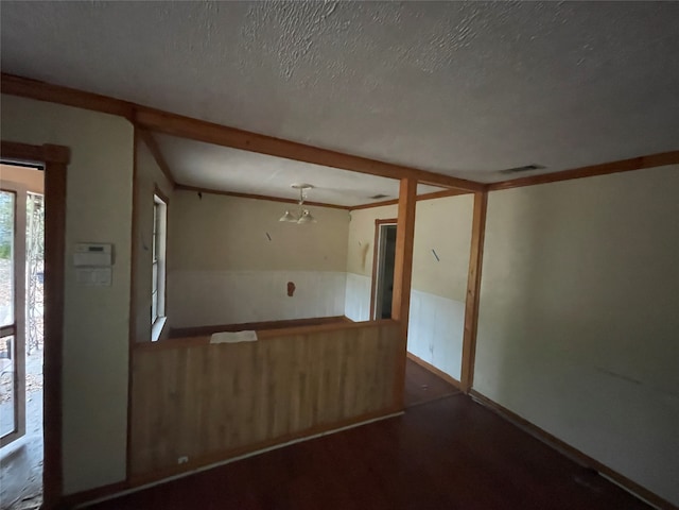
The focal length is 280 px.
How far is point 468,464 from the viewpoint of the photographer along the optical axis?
199 cm

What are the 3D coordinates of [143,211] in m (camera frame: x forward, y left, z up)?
(1.97, 1.35, 0.30)

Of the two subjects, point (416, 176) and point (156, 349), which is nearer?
point (156, 349)

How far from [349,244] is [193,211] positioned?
2614mm

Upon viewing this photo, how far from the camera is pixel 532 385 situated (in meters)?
2.43

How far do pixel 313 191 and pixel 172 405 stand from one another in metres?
2.84

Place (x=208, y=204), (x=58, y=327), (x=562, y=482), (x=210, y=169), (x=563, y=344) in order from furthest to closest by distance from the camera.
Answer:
1. (x=208, y=204)
2. (x=210, y=169)
3. (x=563, y=344)
4. (x=562, y=482)
5. (x=58, y=327)

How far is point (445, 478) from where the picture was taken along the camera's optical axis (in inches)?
73.0

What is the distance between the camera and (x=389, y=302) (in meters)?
4.59

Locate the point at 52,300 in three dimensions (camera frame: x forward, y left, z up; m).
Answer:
(1.43, 1.44, -0.23)

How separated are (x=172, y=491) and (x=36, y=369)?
2078 mm

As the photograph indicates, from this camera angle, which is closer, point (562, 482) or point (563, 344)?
point (562, 482)

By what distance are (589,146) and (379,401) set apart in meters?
2.36

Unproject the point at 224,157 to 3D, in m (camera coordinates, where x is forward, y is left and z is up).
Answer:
(2.41, 0.97, 0.82)

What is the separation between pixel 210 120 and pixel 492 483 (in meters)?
2.86

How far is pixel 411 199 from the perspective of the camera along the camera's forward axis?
247cm

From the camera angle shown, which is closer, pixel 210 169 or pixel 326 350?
pixel 326 350

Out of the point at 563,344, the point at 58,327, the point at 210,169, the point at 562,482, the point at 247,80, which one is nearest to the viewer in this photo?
the point at 247,80

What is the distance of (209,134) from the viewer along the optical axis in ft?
5.59

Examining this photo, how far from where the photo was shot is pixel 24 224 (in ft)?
6.34

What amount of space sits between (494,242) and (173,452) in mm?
3048

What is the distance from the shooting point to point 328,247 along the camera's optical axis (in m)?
5.14

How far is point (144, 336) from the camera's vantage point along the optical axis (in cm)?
219
